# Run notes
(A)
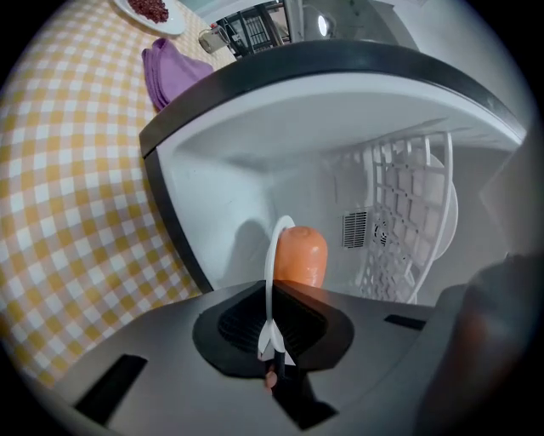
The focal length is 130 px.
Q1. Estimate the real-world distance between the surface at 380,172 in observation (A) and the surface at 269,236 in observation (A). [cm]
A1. Around 20.9 cm

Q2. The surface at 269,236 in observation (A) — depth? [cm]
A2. Around 19.5 cm

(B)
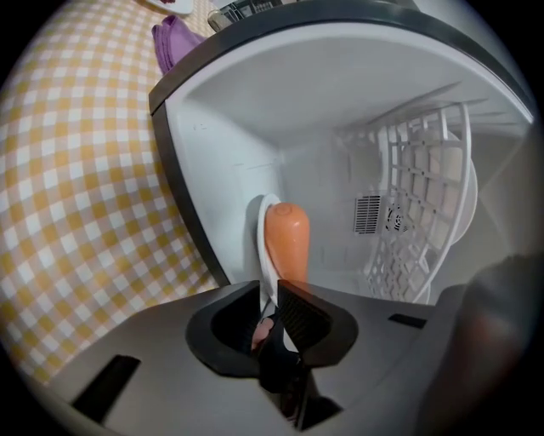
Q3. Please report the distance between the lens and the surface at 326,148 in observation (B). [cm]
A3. Around 18.1 cm

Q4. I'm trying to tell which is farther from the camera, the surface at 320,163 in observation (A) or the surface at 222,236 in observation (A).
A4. The surface at 320,163 in observation (A)

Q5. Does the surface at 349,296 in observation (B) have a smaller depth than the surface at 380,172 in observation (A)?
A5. Yes

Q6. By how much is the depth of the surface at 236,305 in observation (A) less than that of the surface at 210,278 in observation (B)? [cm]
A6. 5.2 cm

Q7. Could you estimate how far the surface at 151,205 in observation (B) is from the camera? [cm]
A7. Around 7.3 cm

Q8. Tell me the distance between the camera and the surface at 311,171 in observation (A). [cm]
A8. Around 20.4 cm

